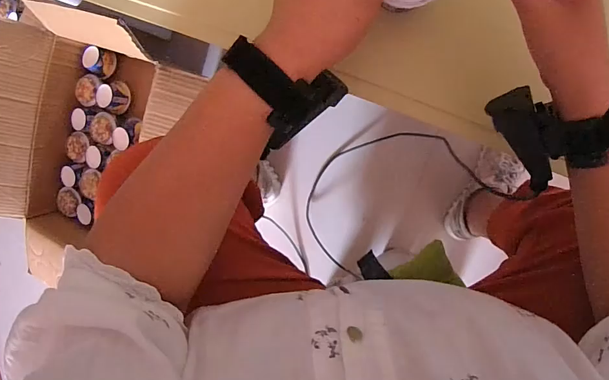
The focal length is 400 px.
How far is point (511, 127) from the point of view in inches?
10.56

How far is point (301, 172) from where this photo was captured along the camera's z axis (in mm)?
799

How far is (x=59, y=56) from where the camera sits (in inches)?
27.04

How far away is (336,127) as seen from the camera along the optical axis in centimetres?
77.2

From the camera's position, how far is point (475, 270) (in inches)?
30.25

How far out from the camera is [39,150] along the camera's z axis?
2.258 ft

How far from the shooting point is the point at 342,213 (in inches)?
31.20

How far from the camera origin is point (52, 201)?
0.749 m

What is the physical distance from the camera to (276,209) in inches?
31.52
